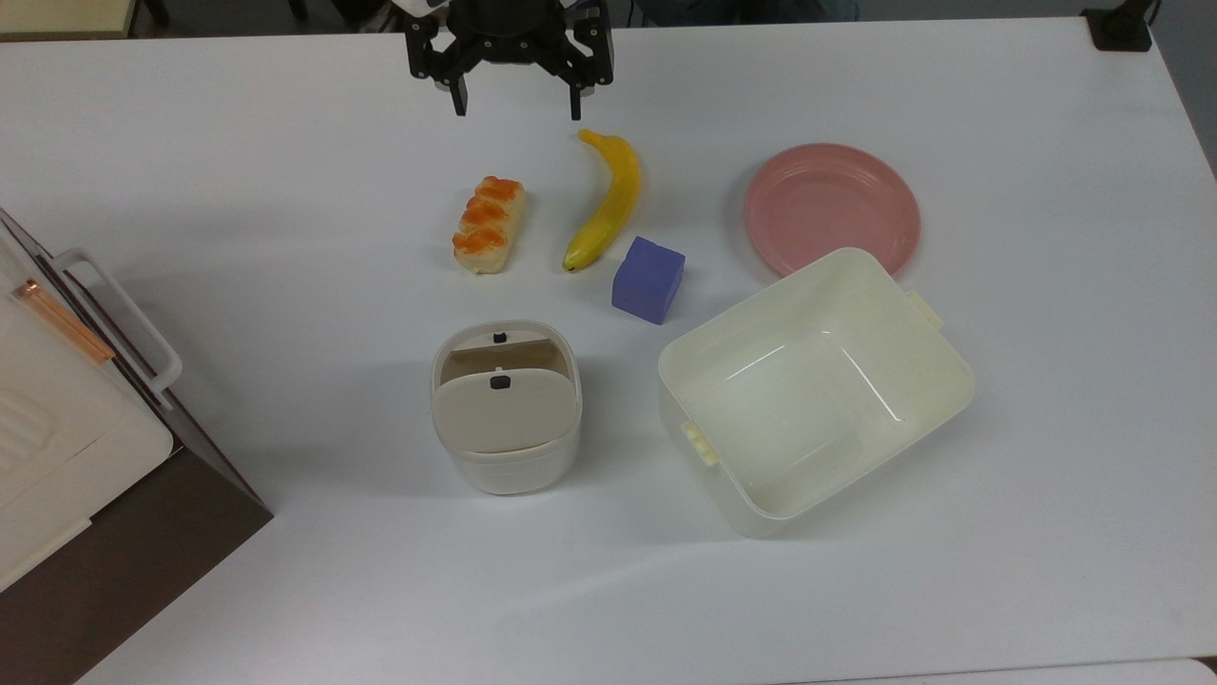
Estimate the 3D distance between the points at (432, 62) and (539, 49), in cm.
9.1
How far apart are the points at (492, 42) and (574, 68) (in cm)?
6.7
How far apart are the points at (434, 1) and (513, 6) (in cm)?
6.4
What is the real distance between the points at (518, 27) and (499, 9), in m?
0.020
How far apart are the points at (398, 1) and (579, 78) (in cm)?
17.5
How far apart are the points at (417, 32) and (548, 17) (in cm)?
9.8
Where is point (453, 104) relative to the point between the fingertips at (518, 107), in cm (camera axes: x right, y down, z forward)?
-5.1, 0.0, -1.0
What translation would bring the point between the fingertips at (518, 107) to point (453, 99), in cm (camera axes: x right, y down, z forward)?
-4.8, 0.0, -2.2
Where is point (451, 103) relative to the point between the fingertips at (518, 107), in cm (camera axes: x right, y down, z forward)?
-5.3, 0.0, -1.1
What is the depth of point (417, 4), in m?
0.490
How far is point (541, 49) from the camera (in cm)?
60.6
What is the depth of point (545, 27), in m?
0.592
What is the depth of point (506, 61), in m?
0.624
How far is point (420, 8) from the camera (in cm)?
49.3
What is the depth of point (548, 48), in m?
0.611
